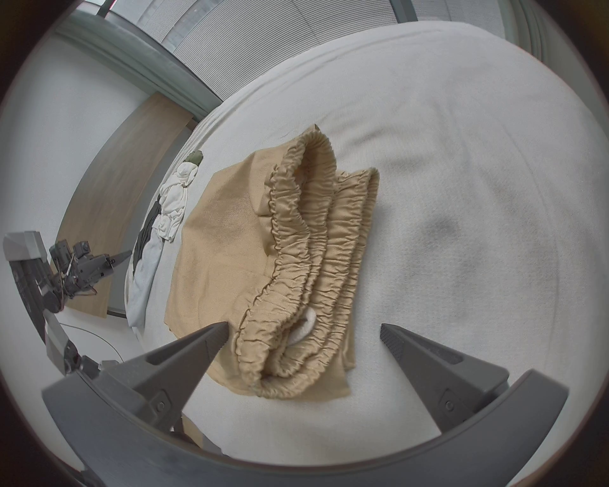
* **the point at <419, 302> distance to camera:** 8.0 cm
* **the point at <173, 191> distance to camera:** 36.6 cm
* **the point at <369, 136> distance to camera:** 13.4 cm
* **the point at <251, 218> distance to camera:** 15.9 cm
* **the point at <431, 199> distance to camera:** 9.1 cm
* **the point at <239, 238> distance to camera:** 16.0 cm
